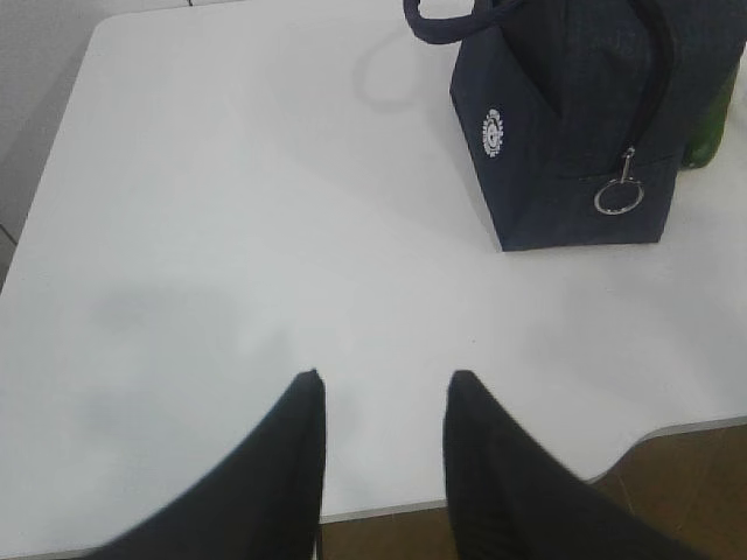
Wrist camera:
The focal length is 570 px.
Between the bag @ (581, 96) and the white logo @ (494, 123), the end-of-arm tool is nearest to the bag.
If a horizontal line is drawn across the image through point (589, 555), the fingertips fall above it.
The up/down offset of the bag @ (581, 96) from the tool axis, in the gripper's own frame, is 4.4 cm up.
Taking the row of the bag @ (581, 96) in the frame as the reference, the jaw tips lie below it.
